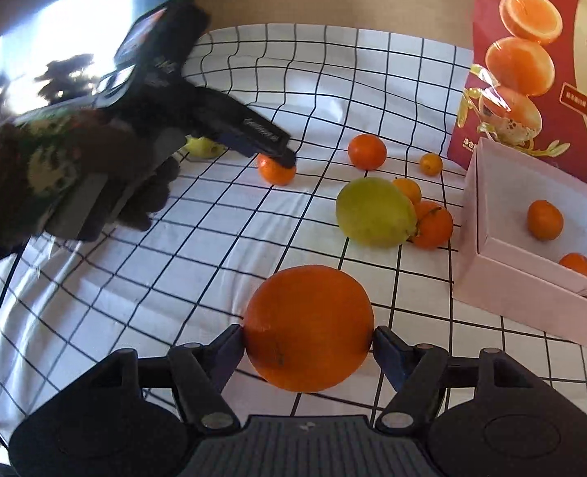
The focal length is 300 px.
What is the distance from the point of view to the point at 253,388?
0.176m

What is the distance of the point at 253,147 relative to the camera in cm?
22.3

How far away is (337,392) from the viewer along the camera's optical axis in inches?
6.81

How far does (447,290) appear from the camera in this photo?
22.6 centimetres

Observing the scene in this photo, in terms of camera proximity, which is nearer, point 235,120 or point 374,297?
point 235,120

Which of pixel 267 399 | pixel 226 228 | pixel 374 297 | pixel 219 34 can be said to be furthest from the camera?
pixel 219 34

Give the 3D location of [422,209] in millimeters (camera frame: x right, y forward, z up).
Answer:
(112, 250, 27)

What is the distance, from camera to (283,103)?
1.356 feet

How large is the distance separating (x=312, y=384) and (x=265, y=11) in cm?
50.5

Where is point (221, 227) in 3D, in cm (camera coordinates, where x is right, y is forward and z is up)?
(-6.9, 29.0, 1.1)

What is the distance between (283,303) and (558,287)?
0.663ft

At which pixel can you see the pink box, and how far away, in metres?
[550,306], 0.170 metres

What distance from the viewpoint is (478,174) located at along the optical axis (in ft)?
0.839

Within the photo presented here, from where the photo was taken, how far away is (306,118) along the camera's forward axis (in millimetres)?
393

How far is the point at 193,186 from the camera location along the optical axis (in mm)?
346

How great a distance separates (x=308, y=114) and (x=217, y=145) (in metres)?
0.130

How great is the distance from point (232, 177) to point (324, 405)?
0.907 ft

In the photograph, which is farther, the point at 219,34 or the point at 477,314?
the point at 219,34
